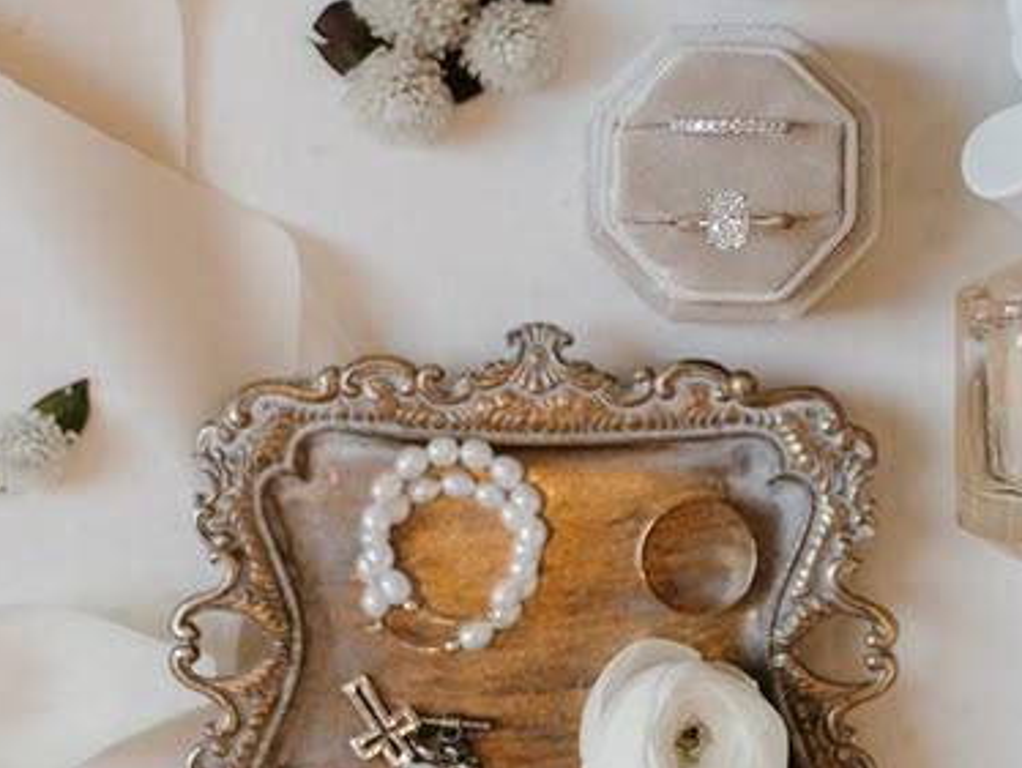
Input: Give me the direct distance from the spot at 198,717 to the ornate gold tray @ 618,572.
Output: ~4 inches
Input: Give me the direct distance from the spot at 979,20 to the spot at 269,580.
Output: ~7 inches
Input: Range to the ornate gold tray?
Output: ~29 inches
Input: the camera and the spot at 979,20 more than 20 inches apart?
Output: yes
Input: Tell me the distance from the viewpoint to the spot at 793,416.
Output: ~29 inches
